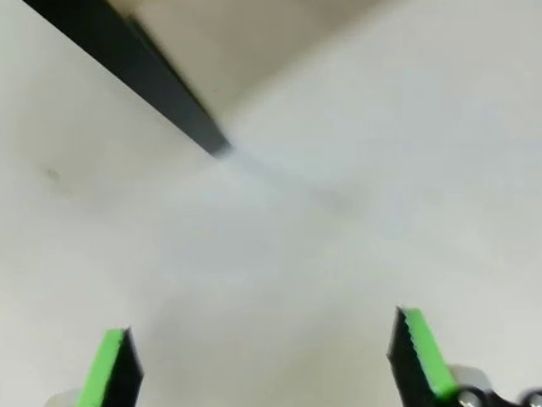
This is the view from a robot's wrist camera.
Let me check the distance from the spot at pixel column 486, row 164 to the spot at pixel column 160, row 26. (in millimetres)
~198 millimetres.
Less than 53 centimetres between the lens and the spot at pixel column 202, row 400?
Yes.
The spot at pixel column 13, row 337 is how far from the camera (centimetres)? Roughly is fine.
~22 centimetres.
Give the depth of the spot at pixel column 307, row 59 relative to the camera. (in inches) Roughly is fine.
~9 inches.
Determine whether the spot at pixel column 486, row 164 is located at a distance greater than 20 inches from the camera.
No.
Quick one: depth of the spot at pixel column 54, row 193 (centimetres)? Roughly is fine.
~23 centimetres.
